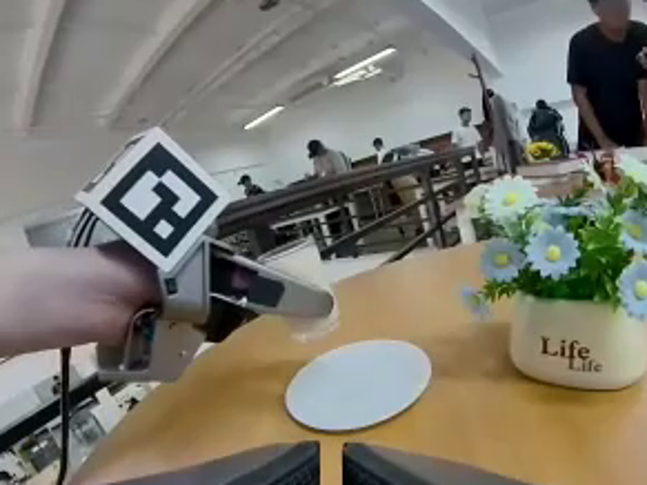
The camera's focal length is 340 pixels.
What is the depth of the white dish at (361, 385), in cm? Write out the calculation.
Actual size ≈ 15.1 cm
Edges: (286, 409), (428, 362)
Size in pixels = √((428 − 286)² + (409 − 362)²) = 150 px
Distance from the camera = focal length × actual size / size in pixels = 340 × 15.1 / 150 = 34.2 cm
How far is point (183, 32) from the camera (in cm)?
351.8
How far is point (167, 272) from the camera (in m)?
0.20
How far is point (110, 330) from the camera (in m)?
0.21
